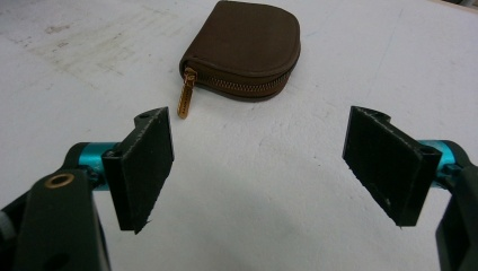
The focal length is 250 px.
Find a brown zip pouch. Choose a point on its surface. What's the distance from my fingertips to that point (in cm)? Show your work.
Where the fingertips would meet: at (258, 149), depth ≈ 11.2 cm
Brown zip pouch: at (245, 47), depth ≈ 18.8 cm
Ahead = object depth - fingertip depth = 18.8 - 11.2 = 7.6 cm
Right of the fingertips ≈ -0.4 cm
Down from the fingertips ≈ -7.3 cm
Distance = √(ahead² + right² + down²) = √(7.6² + (-0.4)² + (-7.3)²) = 10.5 cm
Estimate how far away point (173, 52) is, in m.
0.226
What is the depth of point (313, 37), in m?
0.253
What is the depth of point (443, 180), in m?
0.074
